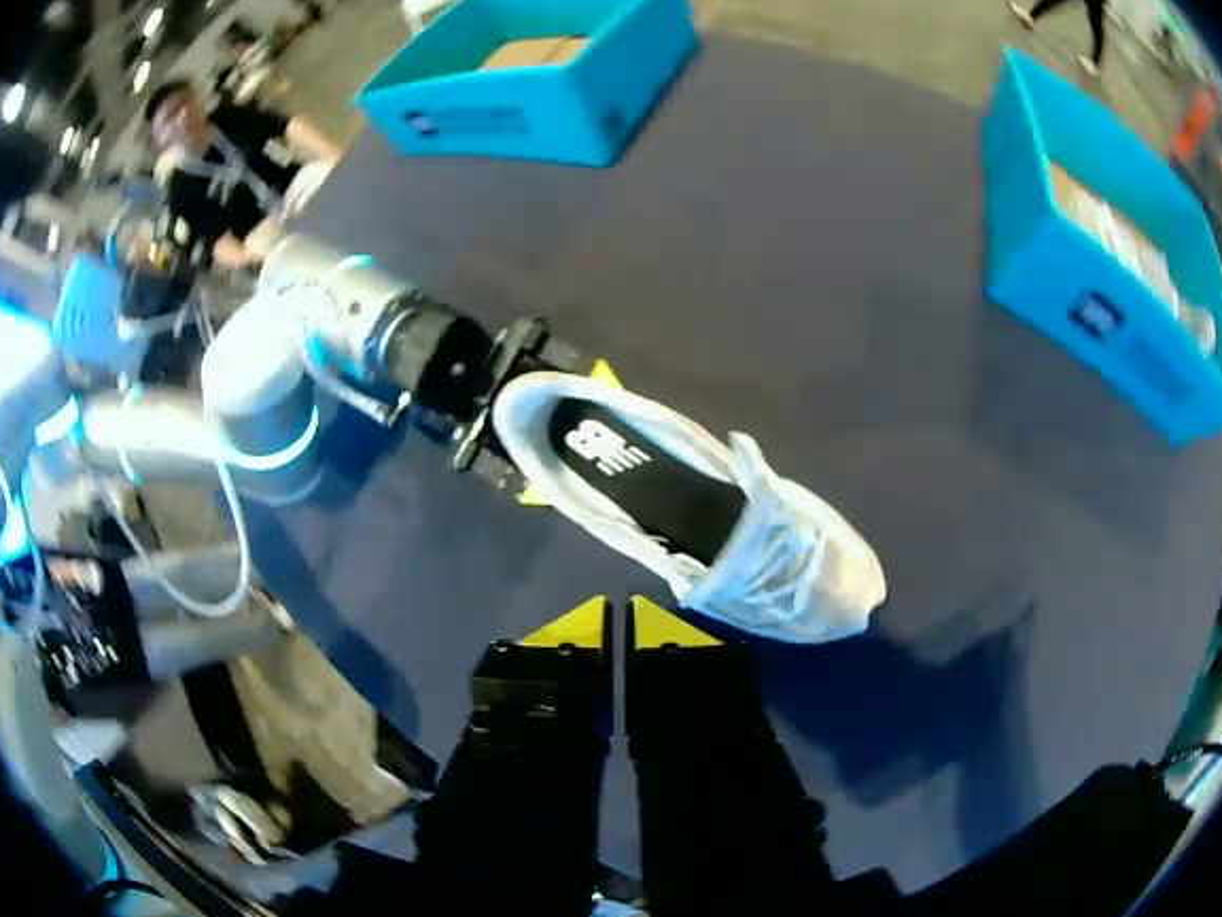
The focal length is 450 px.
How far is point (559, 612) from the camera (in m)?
0.345
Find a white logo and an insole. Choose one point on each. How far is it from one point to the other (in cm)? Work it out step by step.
White logo: pixel (595, 442), depth ≈ 32.4 cm
Insole: pixel (679, 506), depth ≈ 30.5 cm
Offset across the image ≈ 7.4 cm
Depth offset = 32.4 − 30.5 = 1.9 cm
Total distance = √(offset across the image² + depth offset²) = √(7.4² + 1.9²) = 7.6 cm
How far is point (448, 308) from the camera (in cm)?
28.1
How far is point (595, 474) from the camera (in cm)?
32.4
